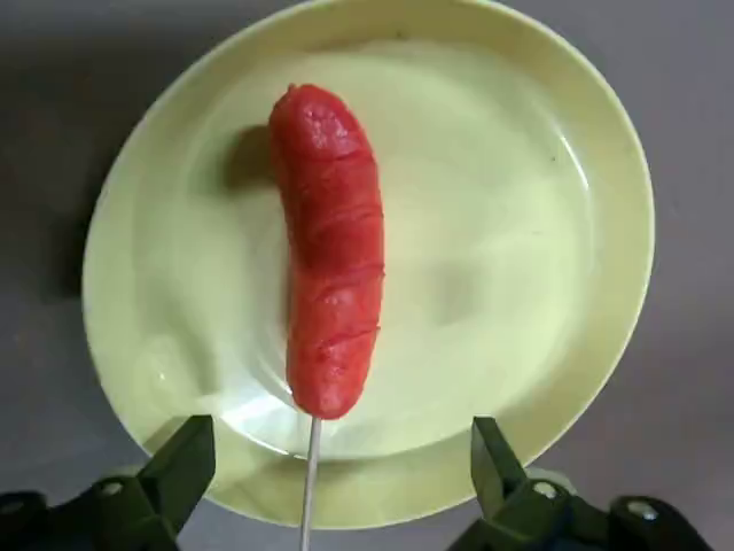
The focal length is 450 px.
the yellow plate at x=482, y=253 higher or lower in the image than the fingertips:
higher
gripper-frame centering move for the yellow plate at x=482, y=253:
49 millimetres to the right; 60 millimetres up
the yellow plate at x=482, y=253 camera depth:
161 millimetres
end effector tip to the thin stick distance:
24 millimetres
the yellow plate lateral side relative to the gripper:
right
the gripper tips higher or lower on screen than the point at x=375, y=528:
higher
